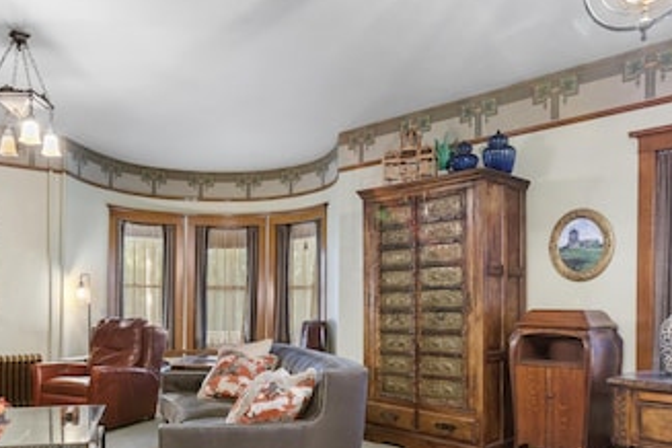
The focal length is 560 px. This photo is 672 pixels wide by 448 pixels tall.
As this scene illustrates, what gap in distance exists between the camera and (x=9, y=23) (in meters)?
3.69

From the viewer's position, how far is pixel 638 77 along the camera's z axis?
448cm

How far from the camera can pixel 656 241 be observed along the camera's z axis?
166 inches

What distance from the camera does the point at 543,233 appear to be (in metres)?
4.77

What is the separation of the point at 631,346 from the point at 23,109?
4673 millimetres

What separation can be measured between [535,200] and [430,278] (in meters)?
1.06

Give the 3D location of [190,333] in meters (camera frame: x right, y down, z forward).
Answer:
(-2.05, 1.55, 7.57)

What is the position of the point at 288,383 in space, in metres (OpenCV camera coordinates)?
(-0.26, 0.84, 2.86)

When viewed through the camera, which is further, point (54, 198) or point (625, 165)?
point (54, 198)

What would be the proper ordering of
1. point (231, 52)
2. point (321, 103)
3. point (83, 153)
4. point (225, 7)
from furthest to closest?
point (83, 153), point (321, 103), point (231, 52), point (225, 7)

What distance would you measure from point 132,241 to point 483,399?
502 cm

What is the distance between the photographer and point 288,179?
7.85 metres

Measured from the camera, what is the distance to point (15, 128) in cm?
567

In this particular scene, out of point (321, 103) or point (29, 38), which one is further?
point (321, 103)

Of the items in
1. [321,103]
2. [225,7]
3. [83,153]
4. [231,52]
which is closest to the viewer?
[225,7]

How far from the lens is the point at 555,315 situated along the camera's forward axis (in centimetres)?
420

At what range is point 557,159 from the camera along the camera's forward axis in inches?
188

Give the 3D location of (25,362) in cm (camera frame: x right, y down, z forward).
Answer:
(-334, 149, 562)

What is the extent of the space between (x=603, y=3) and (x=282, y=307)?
18.7 ft

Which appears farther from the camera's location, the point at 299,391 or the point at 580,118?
the point at 580,118

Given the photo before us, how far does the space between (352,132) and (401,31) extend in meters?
2.17

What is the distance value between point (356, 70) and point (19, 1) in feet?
7.85

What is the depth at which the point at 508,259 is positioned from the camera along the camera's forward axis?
4652 millimetres
